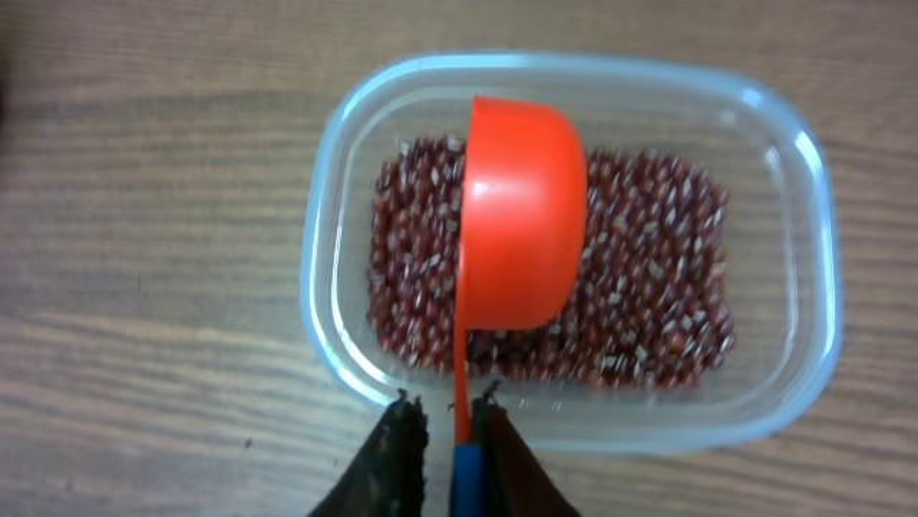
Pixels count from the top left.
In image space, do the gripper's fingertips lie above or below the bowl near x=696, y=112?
Below.
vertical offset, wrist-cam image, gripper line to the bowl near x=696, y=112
Up: 0.041m.
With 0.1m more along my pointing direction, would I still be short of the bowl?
Yes.
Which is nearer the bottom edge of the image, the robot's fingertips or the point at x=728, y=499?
The point at x=728, y=499.
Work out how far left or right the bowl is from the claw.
Right: 0.114m.
